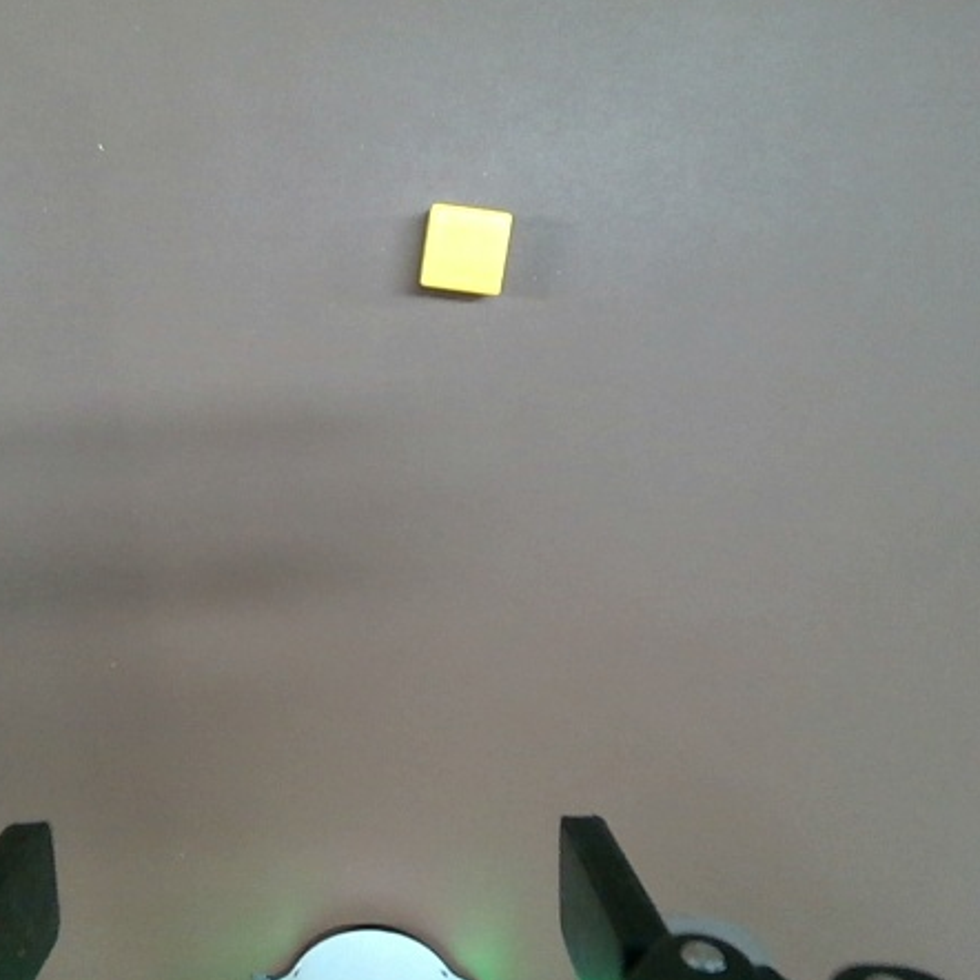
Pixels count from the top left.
Is the yellow block at 464,245 less than 20 centimeters from the gripper's fingertips? Reply YES or NO. Answer: NO
